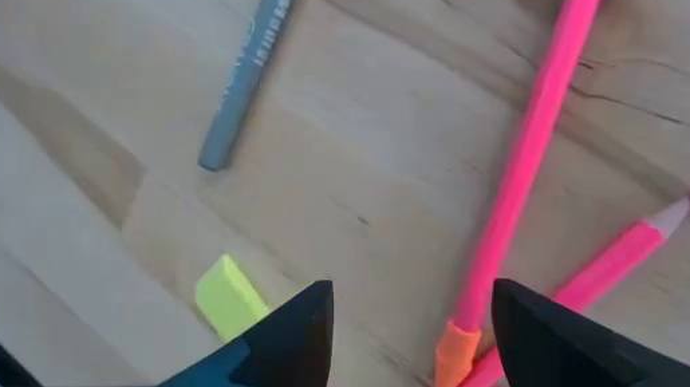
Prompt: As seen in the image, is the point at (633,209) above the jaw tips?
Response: yes

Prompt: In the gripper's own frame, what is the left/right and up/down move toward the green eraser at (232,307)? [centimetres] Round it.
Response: left 6 centimetres; down 3 centimetres

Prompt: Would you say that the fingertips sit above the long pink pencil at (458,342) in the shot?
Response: yes

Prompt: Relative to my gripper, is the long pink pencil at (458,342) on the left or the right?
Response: right

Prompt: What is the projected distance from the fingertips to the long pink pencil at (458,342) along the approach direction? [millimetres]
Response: 11 millimetres

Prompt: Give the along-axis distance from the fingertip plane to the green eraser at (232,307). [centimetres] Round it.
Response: 4 centimetres

